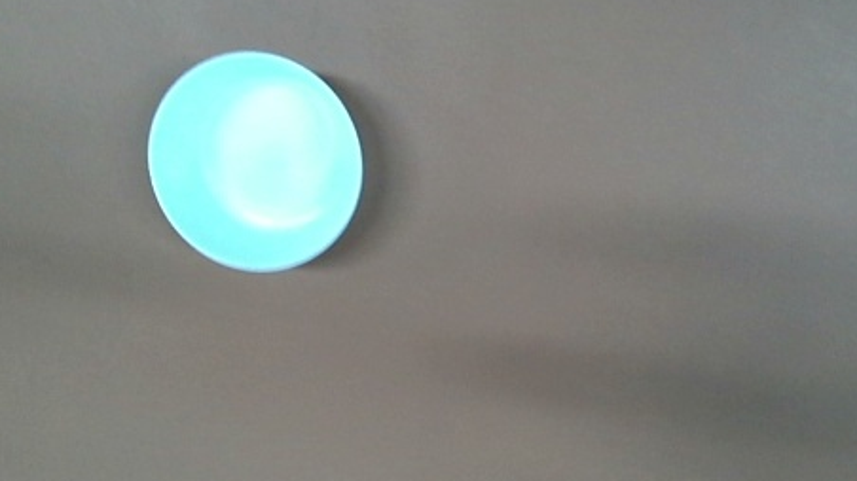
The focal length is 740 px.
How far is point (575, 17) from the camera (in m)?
0.407
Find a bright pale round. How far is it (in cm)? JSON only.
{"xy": [256, 167], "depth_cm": 44.0}
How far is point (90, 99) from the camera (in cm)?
44.5
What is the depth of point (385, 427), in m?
0.478
